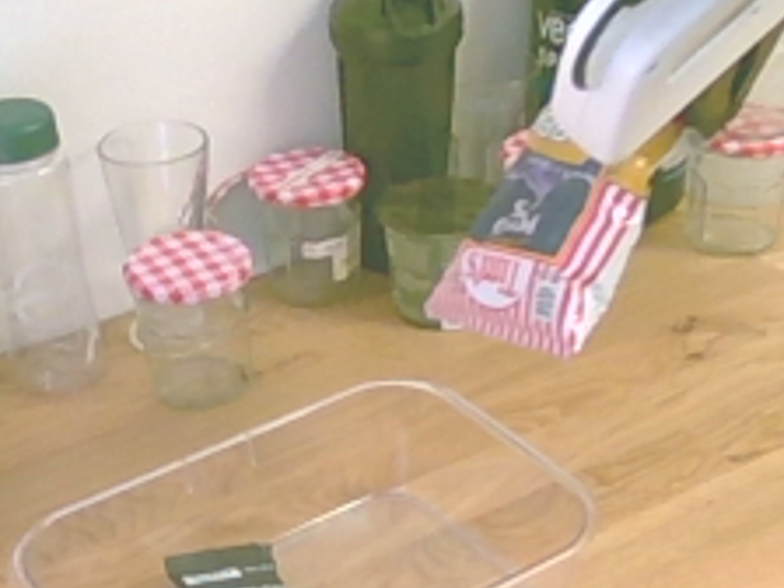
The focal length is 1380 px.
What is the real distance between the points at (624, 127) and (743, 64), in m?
0.112
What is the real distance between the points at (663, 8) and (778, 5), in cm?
8.7
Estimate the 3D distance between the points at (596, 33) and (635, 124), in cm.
6.1
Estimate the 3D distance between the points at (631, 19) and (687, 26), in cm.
2.2
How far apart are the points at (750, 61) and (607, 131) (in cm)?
12.6
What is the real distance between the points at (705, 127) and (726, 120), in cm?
1.2
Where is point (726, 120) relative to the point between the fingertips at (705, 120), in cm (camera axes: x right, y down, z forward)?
0.5, 0.4, -1.6
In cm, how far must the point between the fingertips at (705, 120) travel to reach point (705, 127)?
2.1
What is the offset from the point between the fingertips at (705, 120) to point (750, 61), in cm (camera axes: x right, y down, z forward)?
0.2, -1.2, -6.0
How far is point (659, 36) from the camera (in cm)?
49.5
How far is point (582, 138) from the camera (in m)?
0.545
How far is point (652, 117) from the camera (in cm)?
54.8
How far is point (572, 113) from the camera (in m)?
0.538
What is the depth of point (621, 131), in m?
0.533
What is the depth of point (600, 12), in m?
0.486
